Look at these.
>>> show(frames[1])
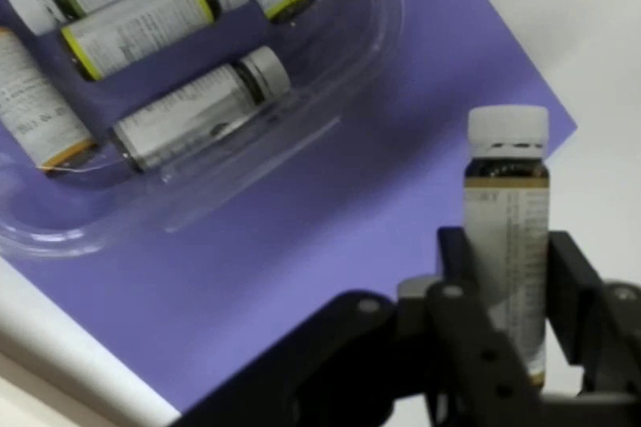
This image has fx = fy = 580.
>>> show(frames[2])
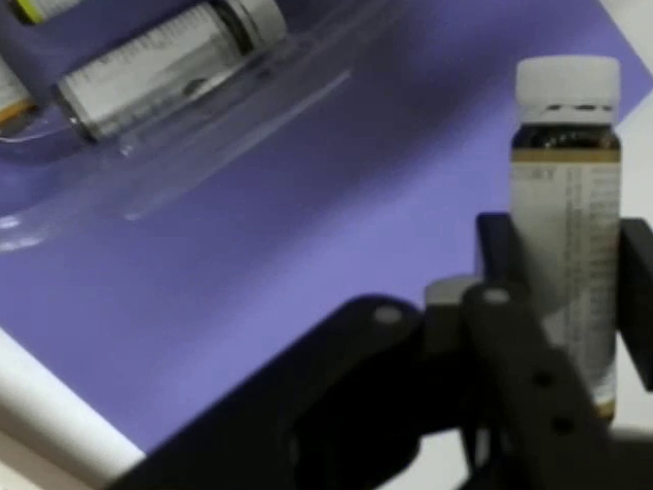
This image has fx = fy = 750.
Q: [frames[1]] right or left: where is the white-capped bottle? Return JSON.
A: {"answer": "left"}
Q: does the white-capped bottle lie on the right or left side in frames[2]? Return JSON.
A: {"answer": "left"}
